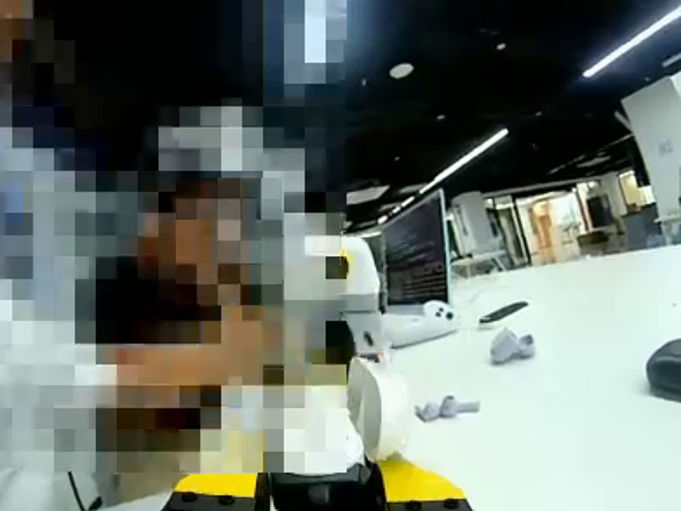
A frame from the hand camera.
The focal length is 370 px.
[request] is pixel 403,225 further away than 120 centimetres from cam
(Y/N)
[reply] N
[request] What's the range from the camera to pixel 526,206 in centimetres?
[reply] 482.2
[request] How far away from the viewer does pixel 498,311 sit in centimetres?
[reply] 61.4
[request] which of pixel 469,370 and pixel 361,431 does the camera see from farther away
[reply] pixel 469,370
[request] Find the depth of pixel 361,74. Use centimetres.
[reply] 296.0
